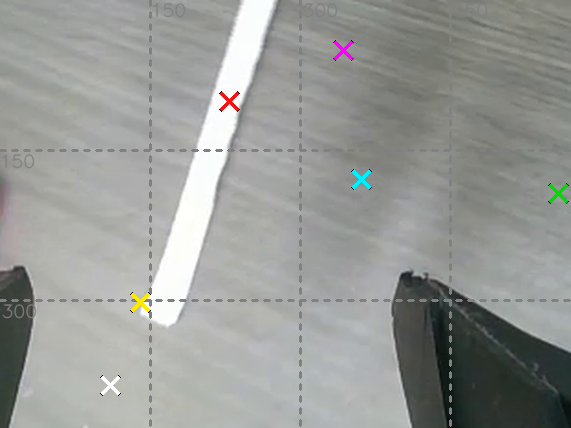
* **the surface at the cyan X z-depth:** 282 mm.
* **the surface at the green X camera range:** 260 mm.
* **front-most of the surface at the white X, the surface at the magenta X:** The surface at the magenta X.
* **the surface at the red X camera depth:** 295 mm.
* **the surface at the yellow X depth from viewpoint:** 319 mm.
